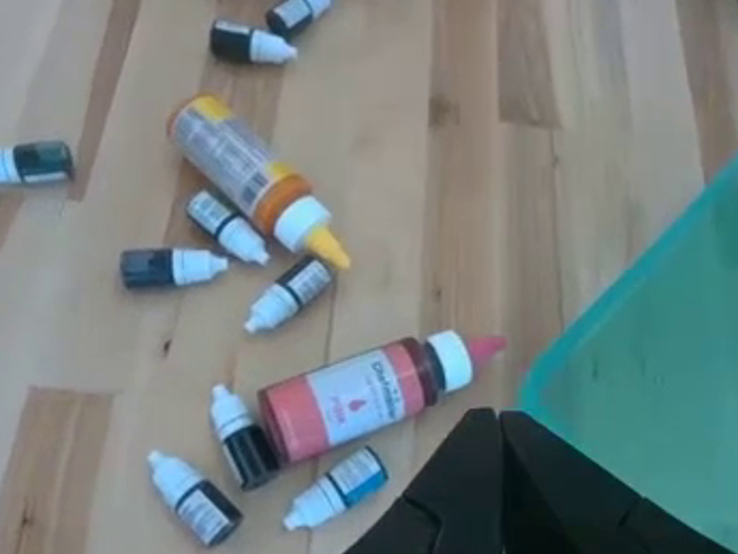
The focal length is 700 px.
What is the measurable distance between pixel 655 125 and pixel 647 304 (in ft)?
0.432

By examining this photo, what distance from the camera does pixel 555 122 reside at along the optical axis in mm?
429

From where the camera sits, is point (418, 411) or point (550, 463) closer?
point (550, 463)

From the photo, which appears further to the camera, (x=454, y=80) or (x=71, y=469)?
(x=454, y=80)

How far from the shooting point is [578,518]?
6.7 centimetres

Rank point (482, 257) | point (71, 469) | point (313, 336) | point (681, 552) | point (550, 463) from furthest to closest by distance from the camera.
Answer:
1. point (482, 257)
2. point (313, 336)
3. point (71, 469)
4. point (550, 463)
5. point (681, 552)

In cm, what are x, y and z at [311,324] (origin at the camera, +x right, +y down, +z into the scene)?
(-2.8, 2.4, 35.4)

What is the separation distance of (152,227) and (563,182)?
0.760ft

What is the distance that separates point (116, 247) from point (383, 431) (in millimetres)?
164

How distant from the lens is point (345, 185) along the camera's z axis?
15.50 inches

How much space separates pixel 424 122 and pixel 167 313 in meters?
0.185

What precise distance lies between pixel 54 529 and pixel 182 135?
0.195 m

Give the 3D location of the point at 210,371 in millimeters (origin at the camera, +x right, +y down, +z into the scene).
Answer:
(-75, 46, 339)

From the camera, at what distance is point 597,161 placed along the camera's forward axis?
1.374 ft

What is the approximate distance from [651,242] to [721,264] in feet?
0.143

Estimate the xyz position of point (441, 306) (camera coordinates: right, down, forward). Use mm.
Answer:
(39, 16, 364)

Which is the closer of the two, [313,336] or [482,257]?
[313,336]

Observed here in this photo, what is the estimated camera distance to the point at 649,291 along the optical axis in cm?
37.8

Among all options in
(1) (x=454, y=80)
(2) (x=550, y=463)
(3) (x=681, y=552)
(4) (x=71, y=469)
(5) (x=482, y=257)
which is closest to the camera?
(3) (x=681, y=552)

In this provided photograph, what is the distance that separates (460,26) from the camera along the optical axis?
0.458m

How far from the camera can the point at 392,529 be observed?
0.066 m

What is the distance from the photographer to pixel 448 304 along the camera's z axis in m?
0.365

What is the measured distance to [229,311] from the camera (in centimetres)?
35.3
